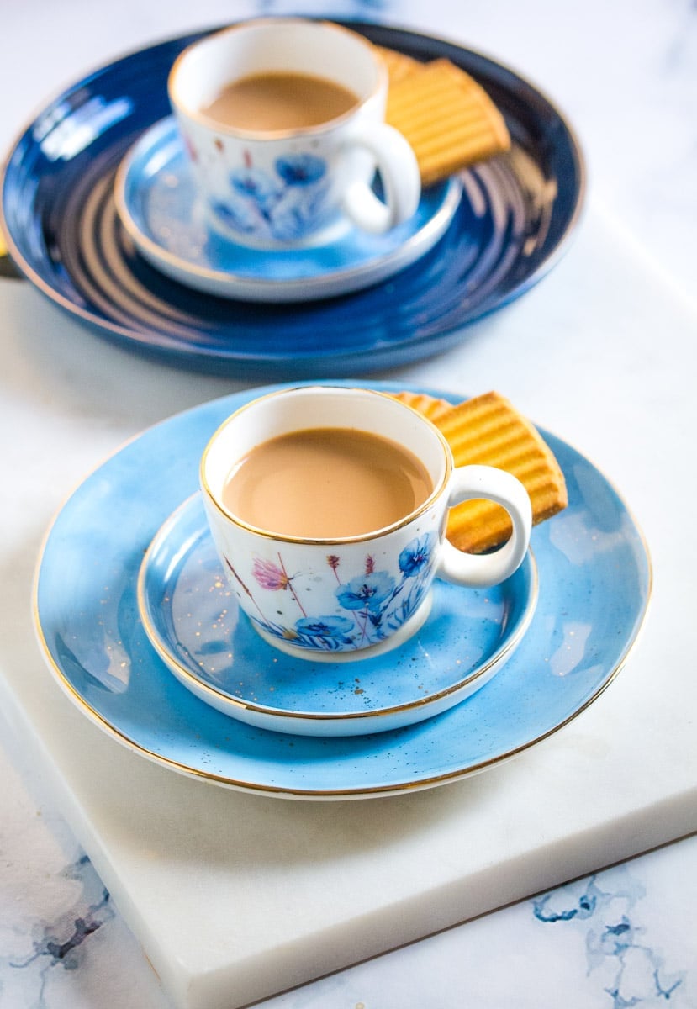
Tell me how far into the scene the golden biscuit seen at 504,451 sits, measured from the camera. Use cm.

Roughly 59.4 centimeters

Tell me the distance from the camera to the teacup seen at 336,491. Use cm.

Roughly 57.0 centimeters

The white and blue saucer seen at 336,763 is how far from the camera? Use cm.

Roughly 53.1 centimeters

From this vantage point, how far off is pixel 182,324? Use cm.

Roughly 70.0 centimeters

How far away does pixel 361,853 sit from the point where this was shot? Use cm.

Roughly 53.8 centimeters

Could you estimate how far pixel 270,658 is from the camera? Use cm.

Roughly 56.8 centimeters

